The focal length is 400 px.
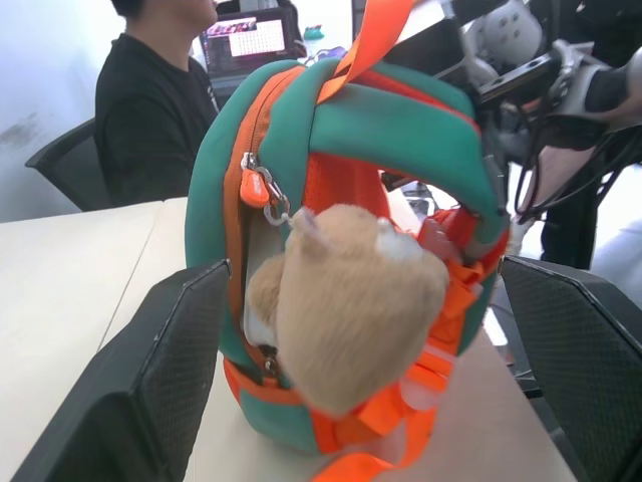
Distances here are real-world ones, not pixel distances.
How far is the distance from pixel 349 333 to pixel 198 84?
3.068 feet

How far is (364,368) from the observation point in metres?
0.110

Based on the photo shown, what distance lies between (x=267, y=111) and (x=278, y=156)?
0.080ft

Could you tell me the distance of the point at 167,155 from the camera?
2.665 feet

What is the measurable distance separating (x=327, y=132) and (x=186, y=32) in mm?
855

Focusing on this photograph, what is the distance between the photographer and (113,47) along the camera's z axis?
824mm

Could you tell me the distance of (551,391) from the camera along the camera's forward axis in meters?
0.081

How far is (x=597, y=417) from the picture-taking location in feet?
0.223

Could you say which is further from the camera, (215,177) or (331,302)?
(215,177)

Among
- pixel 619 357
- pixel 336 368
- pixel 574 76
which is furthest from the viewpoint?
pixel 574 76

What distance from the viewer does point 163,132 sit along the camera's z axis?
0.810 metres

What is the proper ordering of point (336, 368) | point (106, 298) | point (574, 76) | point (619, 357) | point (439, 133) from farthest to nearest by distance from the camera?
point (106, 298) > point (574, 76) > point (439, 133) > point (336, 368) > point (619, 357)

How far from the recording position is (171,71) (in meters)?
0.845

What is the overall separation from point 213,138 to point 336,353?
0.123 meters

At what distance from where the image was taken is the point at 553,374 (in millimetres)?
80

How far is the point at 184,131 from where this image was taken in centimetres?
85.2

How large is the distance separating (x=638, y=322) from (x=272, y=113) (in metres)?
0.149

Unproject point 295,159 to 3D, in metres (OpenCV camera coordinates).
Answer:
(-0.011, -0.035, 0.169)

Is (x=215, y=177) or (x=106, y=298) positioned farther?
(x=106, y=298)

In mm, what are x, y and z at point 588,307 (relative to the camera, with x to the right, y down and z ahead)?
(48, 12, 70)

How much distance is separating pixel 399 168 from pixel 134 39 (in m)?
0.866

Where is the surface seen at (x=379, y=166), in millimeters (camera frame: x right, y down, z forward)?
(26, -33, 172)

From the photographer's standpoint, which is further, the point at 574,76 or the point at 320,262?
the point at 574,76
